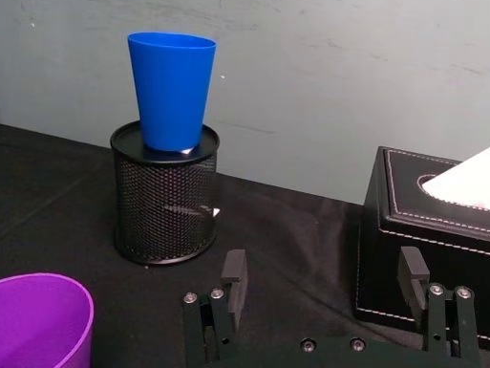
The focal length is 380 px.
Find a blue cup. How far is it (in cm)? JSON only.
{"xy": [172, 62], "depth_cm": 25.5}
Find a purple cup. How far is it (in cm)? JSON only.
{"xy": [42, 313], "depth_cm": 19.1}
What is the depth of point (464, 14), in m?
0.58
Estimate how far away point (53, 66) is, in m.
0.77
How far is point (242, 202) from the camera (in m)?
0.41
